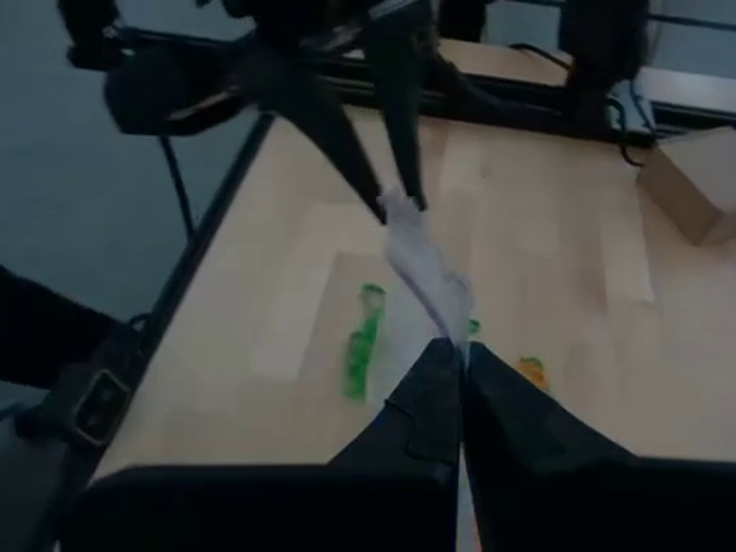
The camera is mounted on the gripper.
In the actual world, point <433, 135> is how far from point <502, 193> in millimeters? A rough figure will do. approximately 117 mm
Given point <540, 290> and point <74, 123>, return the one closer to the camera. point <540, 290>
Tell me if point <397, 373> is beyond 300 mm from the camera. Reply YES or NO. YES
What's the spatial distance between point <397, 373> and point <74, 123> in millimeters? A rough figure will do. approximately 1733 mm
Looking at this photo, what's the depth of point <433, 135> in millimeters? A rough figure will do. approximately 584 mm
